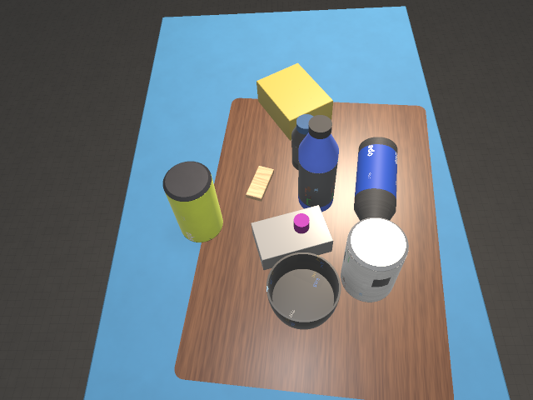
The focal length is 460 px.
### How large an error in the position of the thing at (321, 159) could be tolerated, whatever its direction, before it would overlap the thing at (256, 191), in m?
0.052 metres.

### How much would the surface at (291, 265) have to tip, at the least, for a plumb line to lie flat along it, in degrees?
7°.

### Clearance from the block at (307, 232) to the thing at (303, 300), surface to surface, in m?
0.008 metres.

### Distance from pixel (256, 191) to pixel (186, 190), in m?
0.157 metres.

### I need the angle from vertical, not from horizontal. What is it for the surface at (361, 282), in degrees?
0°.

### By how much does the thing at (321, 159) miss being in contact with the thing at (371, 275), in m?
0.088 metres.

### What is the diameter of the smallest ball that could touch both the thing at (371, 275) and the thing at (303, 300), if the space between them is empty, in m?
0.009 metres.

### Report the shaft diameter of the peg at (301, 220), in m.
0.022 metres.

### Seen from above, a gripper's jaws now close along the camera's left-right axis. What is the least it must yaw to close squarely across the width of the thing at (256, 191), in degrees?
24°.

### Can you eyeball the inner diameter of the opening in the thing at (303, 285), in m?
0.093 metres.

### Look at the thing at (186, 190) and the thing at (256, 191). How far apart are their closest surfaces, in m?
0.050 metres.

